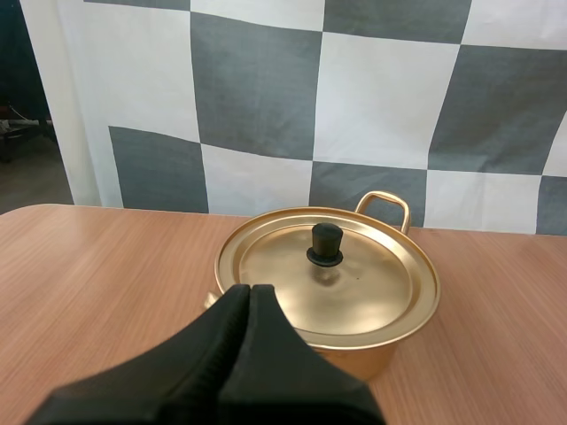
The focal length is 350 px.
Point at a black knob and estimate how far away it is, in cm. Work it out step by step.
Location: (323, 254)
Opposite edges: (324, 223), (324, 266)
Apparent size = 266 − 223 = 43 px
Actual size ≈ 3.2 cm
Depth = focal length × actual size ÷ apparent size = 350 × 3.2 ÷ 43 = 26.0 cm
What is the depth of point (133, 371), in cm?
6.2
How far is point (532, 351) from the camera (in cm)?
29.1
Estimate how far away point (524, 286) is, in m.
0.368
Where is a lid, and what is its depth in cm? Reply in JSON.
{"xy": [357, 287], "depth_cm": 24.4}
